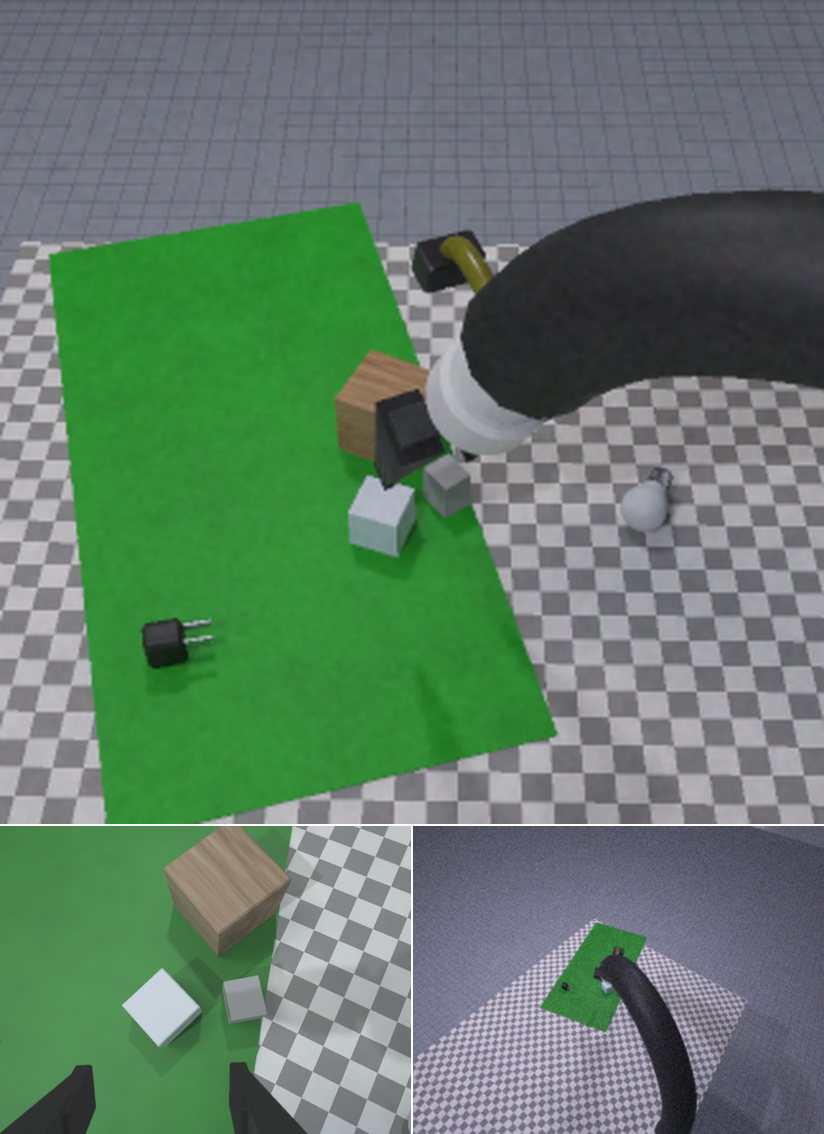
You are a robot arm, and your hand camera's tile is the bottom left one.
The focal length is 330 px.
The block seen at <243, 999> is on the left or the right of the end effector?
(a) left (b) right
b
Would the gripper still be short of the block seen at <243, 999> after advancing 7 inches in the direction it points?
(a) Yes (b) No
b
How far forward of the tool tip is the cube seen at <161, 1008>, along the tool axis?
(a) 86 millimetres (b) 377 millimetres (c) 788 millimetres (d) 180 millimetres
a
